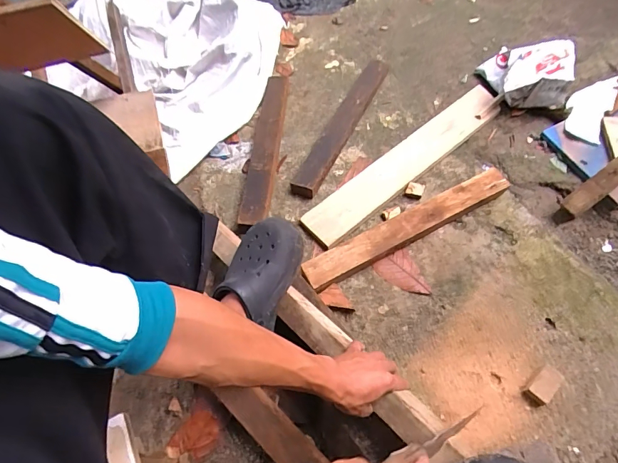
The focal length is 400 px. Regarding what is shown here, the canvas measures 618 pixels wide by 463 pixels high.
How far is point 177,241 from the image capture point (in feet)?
1.626

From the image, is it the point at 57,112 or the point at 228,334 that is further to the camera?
the point at 228,334

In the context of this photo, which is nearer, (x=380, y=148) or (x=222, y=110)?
(x=380, y=148)

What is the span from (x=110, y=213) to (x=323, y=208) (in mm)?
605

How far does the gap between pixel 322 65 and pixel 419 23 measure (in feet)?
1.285

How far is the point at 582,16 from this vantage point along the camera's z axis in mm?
1317

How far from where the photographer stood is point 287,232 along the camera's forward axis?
66.7cm

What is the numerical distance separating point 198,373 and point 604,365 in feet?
2.394

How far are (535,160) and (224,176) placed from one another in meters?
0.772

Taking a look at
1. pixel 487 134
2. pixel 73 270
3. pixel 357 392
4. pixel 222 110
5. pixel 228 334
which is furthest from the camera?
pixel 222 110

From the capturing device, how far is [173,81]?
1.140 metres

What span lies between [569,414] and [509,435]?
4.46 inches

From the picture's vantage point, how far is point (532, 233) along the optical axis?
0.868m

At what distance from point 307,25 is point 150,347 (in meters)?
1.307

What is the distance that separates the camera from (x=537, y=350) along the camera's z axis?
2.408 feet

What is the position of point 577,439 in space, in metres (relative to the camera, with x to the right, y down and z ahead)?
(0.446, 0.347, 0.657)

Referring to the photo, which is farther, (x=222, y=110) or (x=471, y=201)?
(x=222, y=110)

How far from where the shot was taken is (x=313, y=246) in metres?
0.896

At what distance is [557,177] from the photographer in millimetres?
951

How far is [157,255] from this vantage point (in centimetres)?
44.8

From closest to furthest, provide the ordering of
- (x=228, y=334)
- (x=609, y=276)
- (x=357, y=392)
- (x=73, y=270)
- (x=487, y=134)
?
(x=73, y=270), (x=228, y=334), (x=357, y=392), (x=609, y=276), (x=487, y=134)

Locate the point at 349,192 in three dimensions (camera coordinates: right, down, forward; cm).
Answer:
(9.5, -9.1, 94.0)

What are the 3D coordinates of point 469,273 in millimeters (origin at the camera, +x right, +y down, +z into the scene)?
(339, 88, 841)
